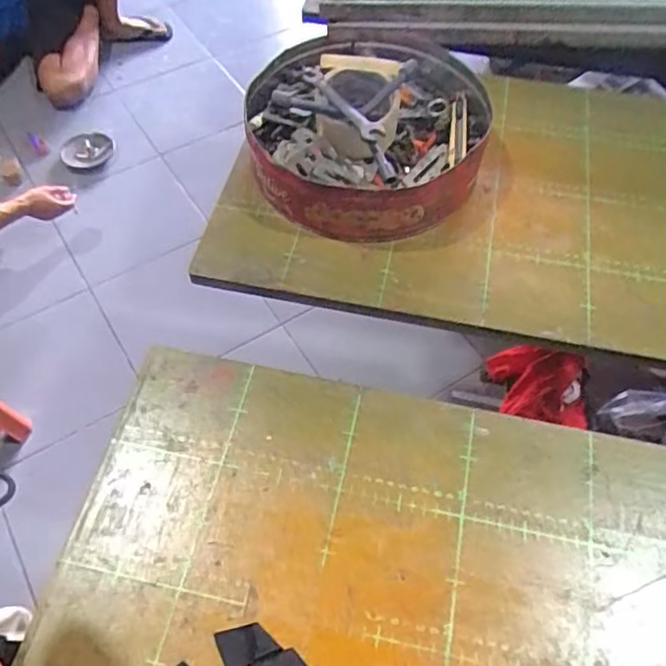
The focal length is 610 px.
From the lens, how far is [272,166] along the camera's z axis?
0.610 m

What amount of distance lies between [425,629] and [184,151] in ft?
6.247

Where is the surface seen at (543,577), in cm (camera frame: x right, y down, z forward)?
(16.2, 18.8, 46.9)

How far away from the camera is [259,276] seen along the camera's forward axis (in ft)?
2.016

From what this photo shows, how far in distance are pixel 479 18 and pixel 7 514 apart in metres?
1.350

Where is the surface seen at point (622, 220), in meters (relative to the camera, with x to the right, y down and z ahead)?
(0.310, -0.121, 0.652)

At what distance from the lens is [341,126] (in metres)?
0.644

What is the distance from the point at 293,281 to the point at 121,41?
6.255 ft

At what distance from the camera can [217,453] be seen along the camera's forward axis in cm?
51.7

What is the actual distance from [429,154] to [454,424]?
1.000 ft

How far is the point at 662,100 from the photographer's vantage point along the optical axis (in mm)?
751

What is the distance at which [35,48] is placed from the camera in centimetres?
204.2

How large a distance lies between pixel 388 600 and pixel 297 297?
292mm

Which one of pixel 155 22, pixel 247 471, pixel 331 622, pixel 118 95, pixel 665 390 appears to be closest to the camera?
pixel 331 622

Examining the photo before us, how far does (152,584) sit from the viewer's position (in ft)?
1.536

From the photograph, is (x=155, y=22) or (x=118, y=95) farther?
(x=155, y=22)

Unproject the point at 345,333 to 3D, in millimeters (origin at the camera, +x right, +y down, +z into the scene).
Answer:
(33, 1, 1599)

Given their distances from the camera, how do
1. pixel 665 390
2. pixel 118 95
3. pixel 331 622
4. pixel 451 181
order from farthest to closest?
pixel 118 95 → pixel 665 390 → pixel 451 181 → pixel 331 622

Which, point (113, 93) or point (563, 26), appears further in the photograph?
point (113, 93)

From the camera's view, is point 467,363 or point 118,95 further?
point 118,95

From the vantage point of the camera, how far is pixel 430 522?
0.493 m

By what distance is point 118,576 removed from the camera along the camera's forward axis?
47.0 cm

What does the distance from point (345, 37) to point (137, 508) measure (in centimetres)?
61.4
